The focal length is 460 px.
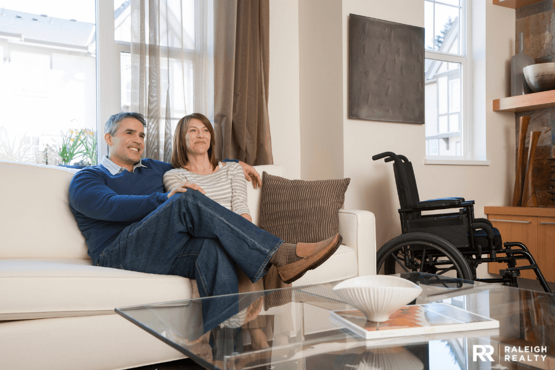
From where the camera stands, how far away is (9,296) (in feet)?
4.68

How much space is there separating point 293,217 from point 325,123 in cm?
102

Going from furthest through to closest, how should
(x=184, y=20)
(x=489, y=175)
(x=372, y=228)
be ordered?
(x=489, y=175) → (x=184, y=20) → (x=372, y=228)

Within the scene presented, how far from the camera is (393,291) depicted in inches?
36.3

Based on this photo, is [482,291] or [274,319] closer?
[274,319]

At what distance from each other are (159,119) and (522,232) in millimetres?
2630

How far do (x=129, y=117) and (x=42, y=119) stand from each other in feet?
2.09

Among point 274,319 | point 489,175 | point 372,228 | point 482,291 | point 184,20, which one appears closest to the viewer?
point 274,319

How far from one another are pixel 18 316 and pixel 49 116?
148cm

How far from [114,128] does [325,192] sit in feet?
3.65

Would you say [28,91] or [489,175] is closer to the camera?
[28,91]

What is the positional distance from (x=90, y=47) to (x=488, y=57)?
2.97m

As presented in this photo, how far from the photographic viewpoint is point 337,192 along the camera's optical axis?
2.32m

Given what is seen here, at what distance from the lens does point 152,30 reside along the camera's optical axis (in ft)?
8.68

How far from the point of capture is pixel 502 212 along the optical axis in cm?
345

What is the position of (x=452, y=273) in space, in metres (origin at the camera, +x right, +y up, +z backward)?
(1.34, -0.68, -3.50)

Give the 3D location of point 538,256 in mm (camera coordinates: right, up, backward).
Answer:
(1802, -493, -3154)

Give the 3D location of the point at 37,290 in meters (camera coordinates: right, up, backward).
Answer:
(-0.77, -0.34, -1.47)

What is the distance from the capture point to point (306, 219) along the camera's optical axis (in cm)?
226

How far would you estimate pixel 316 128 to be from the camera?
316cm

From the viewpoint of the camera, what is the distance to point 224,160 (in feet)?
8.51

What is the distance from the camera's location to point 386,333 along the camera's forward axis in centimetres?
93
